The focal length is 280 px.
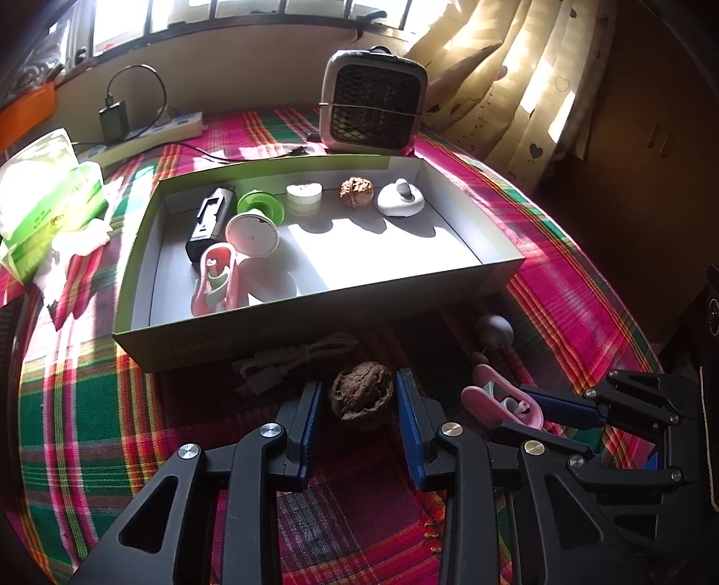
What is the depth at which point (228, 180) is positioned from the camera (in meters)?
0.184

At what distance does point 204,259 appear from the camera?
13.6cm

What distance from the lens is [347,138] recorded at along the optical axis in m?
0.274

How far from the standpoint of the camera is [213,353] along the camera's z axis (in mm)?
115

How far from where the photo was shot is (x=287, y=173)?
0.204 m

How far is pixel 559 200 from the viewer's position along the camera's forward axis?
2.408 feet

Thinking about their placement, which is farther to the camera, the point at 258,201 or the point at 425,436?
the point at 258,201

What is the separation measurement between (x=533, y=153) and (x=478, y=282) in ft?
2.679

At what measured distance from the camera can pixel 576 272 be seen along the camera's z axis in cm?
24.5

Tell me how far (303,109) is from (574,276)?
0.532 meters

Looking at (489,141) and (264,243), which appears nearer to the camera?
(264,243)

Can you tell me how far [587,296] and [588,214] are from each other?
75.4 cm

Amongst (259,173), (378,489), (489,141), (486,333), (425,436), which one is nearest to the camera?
(425,436)

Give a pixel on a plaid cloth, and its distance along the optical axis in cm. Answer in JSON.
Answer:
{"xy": [561, 251], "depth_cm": 26.4}

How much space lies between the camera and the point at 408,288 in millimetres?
138

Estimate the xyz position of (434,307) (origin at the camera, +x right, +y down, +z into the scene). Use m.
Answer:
(0.047, 0.001, 0.169)

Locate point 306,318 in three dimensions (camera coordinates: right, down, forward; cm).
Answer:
(-2.3, 0.5, 12.2)

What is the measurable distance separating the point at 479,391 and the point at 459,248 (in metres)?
0.129

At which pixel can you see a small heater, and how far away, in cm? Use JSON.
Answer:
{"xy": [375, 101], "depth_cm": 24.3}
